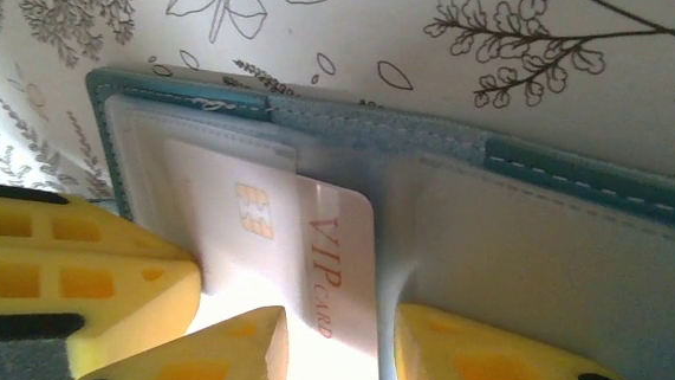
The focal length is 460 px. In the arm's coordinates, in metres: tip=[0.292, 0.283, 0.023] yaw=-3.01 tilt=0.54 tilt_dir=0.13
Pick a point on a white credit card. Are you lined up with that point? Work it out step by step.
White credit card: pixel (309, 233)
Going straight down, the gripper lands at: (351, 311)
Error right in the image: about -0.010 m
Error up in the image: about 0.015 m
Image right, in the arm's axes = (cos(yaw), sin(yaw)) = (cos(-3.01), sin(-3.01)) = (-0.991, -0.131)
Image up, in the arm's axes = (-sin(yaw), cos(yaw)) = (0.131, -0.991)
Move = error right * image right + error up * image up = -0.010 * (-0.991, -0.131) + 0.015 * (0.131, -0.991) = (0.012, -0.014) m
Goal = tip + move = (0.292, 0.283) + (0.012, -0.014) = (0.304, 0.269) m
Distance to move = sqrt(0.012^2 + (-0.014)^2) = 0.018 m
Lined up (within 0.02 m)? 0.018 < 0.02, so yes
